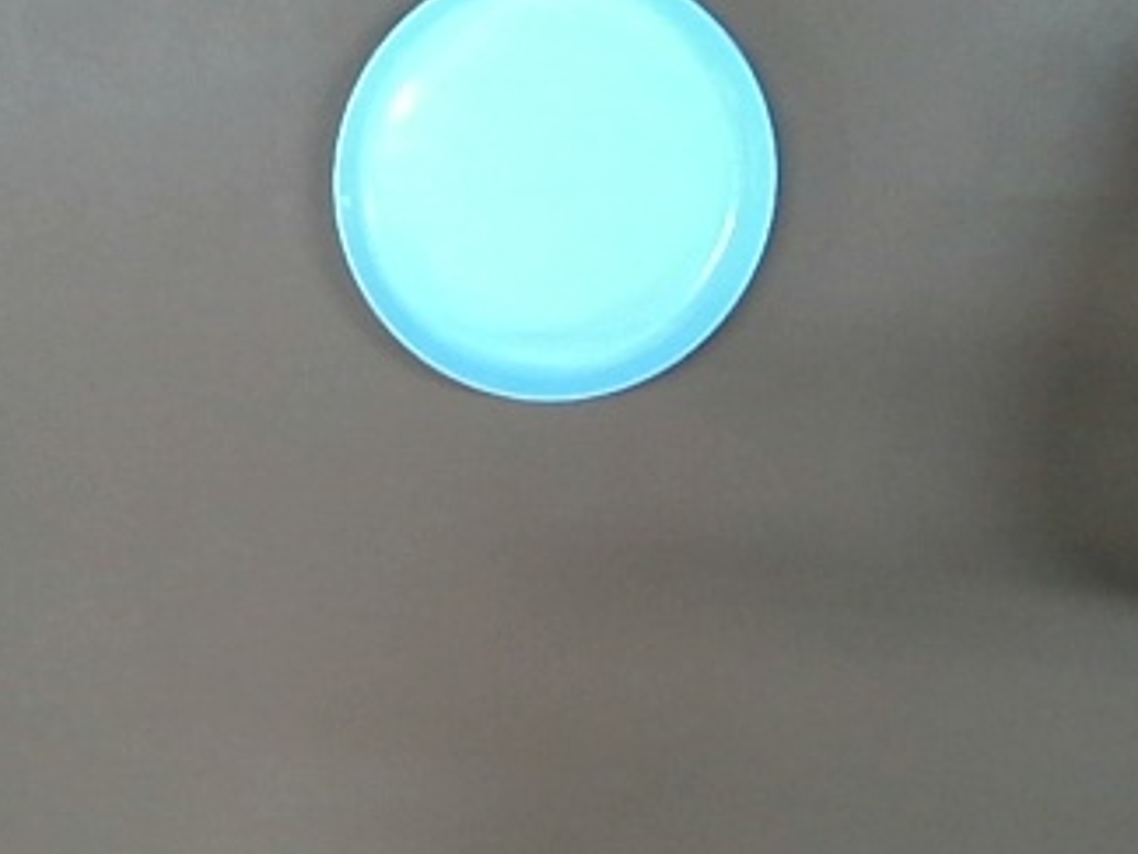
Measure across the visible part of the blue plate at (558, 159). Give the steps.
Real size ≈ 18.5 cm
Edges: (337, 178), (775, 178)
Size in pixels = 775 − 337 = 438 px
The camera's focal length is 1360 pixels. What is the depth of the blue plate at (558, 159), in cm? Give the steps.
Distance = focal length × real size ÷ size in pixels = 1360 × 18.5 ÷ 438 = 57.4 cm
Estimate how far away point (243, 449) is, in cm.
62.7
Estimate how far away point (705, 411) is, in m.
0.61
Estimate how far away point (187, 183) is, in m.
0.61
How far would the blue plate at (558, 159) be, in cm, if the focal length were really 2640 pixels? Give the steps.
Distance = focal length × real size ÷ size in pixels = 2640 × 18.5 ÷ 438 = 111.5 cm
